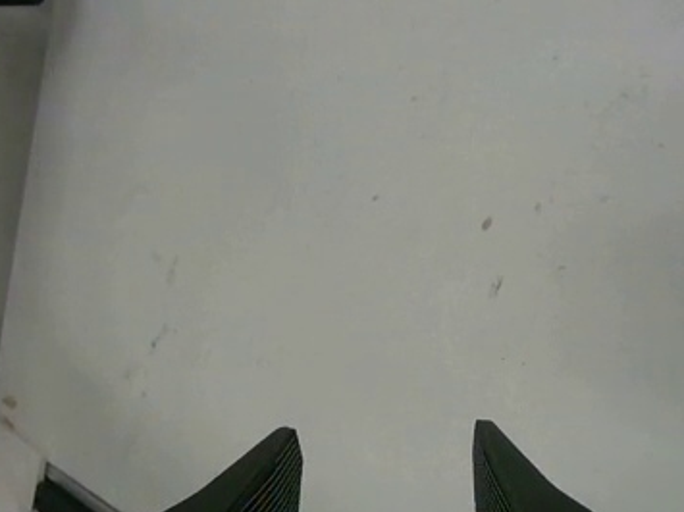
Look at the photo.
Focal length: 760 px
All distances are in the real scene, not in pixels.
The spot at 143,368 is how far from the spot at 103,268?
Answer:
10.1 cm
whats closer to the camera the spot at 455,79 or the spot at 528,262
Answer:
the spot at 528,262
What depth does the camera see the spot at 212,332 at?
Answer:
45.1 cm
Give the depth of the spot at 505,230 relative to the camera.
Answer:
30.6 cm
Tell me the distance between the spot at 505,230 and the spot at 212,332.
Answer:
21.0 cm
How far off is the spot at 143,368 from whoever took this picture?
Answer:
50.7 cm
